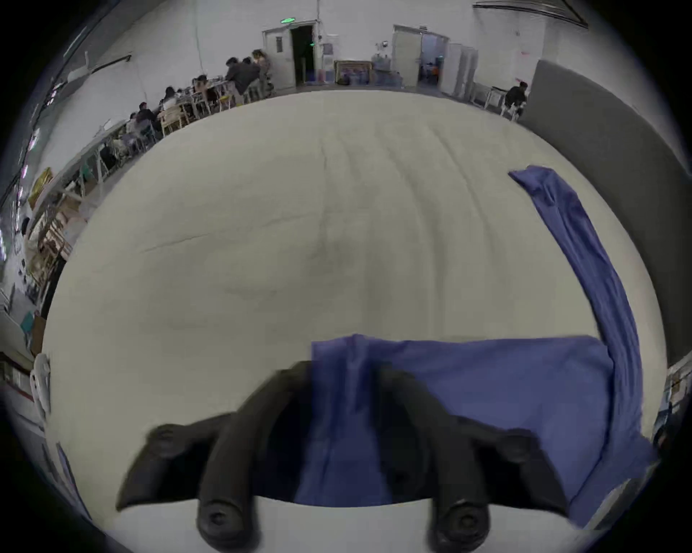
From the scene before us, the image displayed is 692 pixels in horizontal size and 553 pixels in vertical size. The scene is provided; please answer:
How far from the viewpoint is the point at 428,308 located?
134 mm

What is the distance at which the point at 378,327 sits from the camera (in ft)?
0.420

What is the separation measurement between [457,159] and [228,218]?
1.075ft

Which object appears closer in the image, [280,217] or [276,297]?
[276,297]

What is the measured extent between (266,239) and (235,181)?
0.137 metres

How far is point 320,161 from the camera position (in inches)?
9.51

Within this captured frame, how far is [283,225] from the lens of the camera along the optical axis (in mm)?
178

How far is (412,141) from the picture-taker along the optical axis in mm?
282

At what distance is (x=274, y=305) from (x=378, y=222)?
11.2 centimetres

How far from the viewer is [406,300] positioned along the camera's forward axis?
0.138m

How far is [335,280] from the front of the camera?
147mm

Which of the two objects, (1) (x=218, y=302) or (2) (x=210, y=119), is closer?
(1) (x=218, y=302)

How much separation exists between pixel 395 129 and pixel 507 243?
0.963 feet

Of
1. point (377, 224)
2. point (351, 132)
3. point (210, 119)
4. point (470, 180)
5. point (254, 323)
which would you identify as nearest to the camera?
point (254, 323)

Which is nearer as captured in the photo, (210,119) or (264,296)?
(264,296)

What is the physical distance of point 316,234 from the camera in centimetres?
17.1

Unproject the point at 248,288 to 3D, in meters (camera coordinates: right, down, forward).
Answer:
(-0.075, 0.009, 0.145)

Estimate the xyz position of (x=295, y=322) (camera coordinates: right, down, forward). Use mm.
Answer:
(-34, 30, 131)

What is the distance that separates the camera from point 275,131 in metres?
0.330

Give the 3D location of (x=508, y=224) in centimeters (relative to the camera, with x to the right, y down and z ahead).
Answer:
(18.4, -6.0, 18.0)

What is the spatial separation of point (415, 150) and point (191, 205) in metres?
0.329

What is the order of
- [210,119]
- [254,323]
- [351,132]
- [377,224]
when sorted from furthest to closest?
[210,119], [351,132], [377,224], [254,323]

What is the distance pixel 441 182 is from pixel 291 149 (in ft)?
0.725
